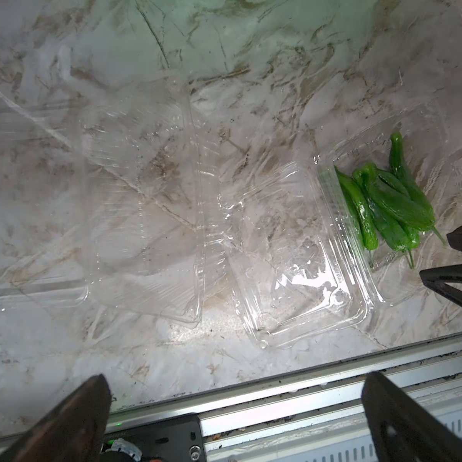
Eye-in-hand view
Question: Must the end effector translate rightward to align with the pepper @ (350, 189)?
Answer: yes

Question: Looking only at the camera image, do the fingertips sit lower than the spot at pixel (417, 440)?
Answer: no

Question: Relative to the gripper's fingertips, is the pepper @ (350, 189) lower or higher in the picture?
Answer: higher

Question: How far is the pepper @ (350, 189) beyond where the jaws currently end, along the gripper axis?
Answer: roughly 8.8 inches

